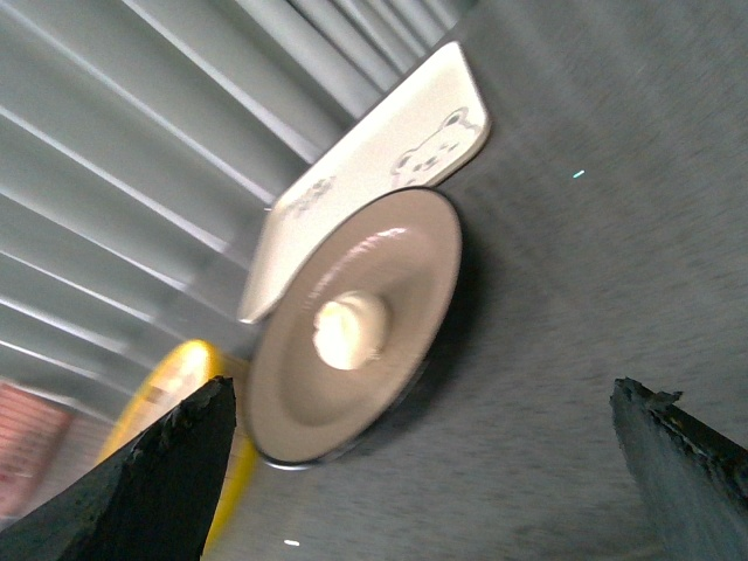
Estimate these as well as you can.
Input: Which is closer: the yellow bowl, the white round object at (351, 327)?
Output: The white round object.
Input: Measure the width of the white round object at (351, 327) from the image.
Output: About 4.8 centimetres.
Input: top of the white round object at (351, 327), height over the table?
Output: About 6.1 centimetres.
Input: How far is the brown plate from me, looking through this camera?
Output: About 36.7 centimetres.
